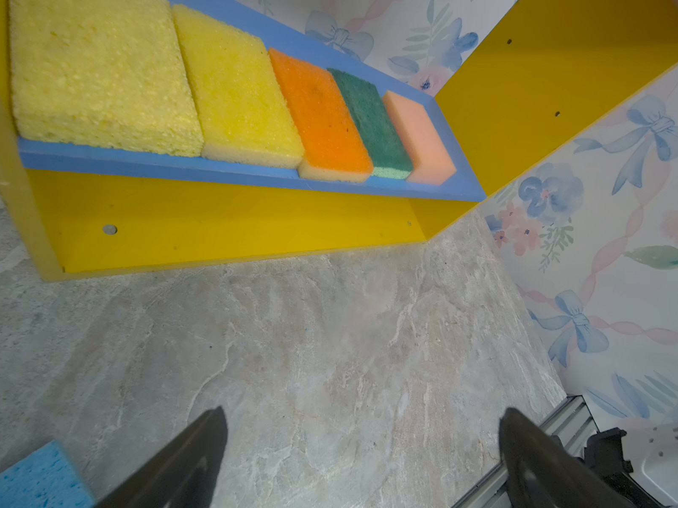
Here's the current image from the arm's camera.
<question>State whether the blue sponge @ x=42, y=482 lies to the right or left of the green sponge @ x=392, y=163 as seen in the image.</question>
<answer>left</answer>
<question>Moving left or right — which one takes the gripper away from the orange sponge @ x=336, y=157?</question>
<answer>right</answer>
<question>How does the blue sponge @ x=42, y=482 compare with the green sponge @ x=392, y=163 in distance from the camera? Answer closer or farther.</question>
<answer>closer</answer>
